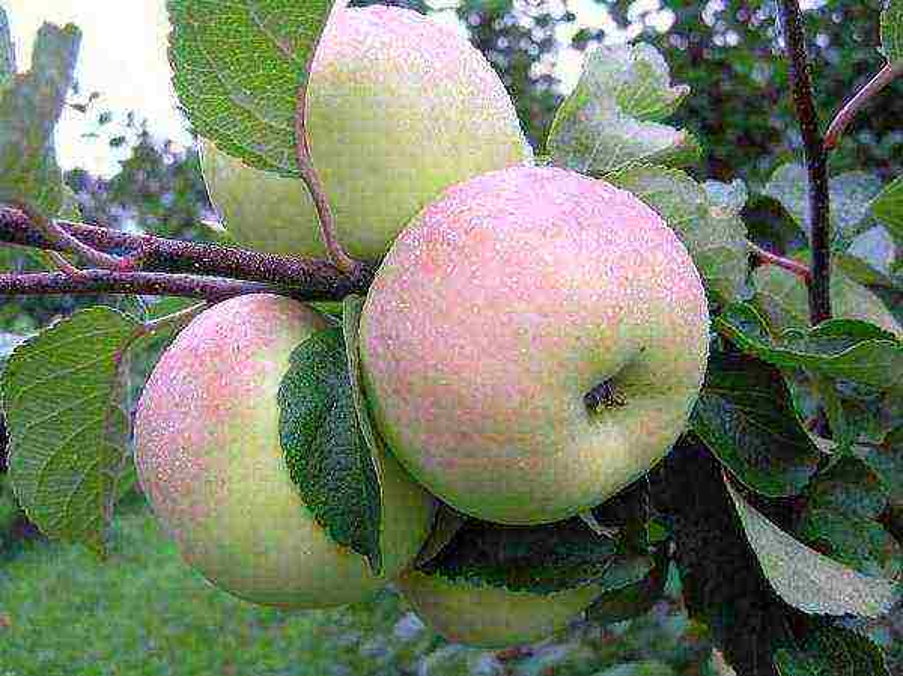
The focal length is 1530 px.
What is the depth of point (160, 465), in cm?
34.1
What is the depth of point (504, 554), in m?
0.36
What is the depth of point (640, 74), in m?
0.41
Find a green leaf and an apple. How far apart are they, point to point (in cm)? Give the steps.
Green leaf: pixel (328, 444), depth ≈ 32.8 cm
Apple: pixel (535, 345), depth ≈ 30.2 cm
Gap in the image plane ≈ 4.8 cm
Depth gap = 32.8 - 30.2 = 2.6 cm
Total distance = √(gap in the image plane² + depth gap²) = √(4.8² + 2.6²) = 5.5 cm
